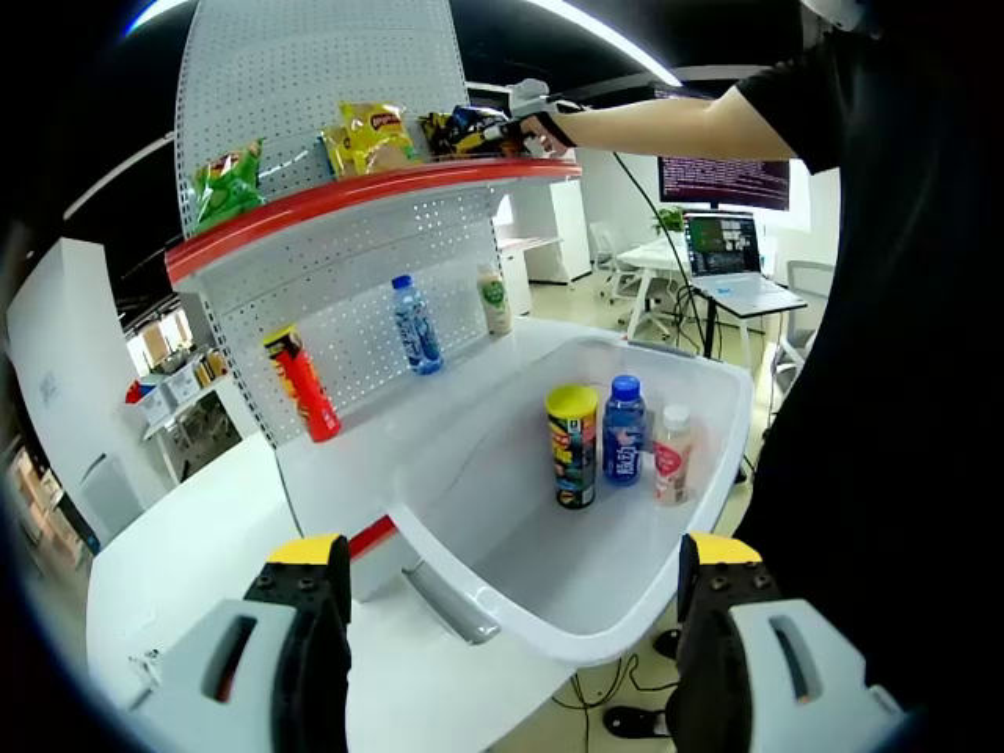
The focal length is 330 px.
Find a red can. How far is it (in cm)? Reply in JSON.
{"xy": [300, 385], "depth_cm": 46.8}
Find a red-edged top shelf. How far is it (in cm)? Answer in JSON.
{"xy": [358, 196], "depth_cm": 30.7}
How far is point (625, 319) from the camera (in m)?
3.11
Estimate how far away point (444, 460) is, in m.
0.39
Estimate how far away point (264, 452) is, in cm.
81.7
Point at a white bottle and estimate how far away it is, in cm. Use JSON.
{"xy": [494, 301], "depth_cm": 75.1}
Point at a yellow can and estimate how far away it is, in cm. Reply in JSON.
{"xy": [574, 447], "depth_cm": 43.8}
